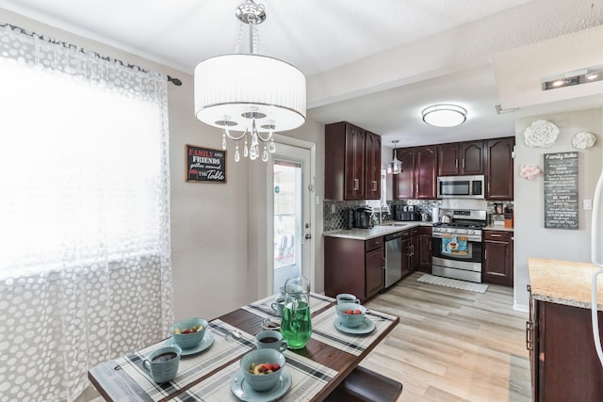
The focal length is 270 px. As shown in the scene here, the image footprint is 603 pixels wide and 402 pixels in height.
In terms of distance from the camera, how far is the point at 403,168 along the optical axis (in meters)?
5.44

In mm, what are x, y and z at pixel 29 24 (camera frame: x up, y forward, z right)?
(981, 1531, -1514)

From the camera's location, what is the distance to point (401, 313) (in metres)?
3.28

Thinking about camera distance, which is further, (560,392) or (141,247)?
(141,247)

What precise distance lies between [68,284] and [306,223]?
2.32 m

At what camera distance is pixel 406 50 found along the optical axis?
1.80 meters

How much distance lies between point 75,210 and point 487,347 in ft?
11.3

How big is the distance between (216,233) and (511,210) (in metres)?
4.79

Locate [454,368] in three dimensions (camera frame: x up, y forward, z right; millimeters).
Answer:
(-1372, 2250, 1253)

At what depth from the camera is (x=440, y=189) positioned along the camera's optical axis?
199 inches

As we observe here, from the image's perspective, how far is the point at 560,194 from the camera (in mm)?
3094

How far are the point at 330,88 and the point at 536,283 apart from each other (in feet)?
6.23

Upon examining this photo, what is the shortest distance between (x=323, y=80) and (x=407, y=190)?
378 cm

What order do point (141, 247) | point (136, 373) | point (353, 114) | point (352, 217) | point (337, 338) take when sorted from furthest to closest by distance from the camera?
point (352, 217) > point (353, 114) > point (141, 247) > point (337, 338) > point (136, 373)

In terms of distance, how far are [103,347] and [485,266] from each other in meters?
4.94

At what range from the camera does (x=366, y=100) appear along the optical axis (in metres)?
2.81

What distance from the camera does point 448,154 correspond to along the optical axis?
4.96 m

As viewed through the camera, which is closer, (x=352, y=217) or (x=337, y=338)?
(x=337, y=338)

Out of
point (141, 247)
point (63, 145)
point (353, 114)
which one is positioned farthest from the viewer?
point (353, 114)

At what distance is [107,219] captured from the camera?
1757mm

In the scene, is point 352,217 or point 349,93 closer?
point 349,93

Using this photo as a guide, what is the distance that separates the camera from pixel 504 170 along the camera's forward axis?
4.46m

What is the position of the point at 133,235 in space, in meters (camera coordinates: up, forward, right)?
(-0.24, 1.87, -1.14)
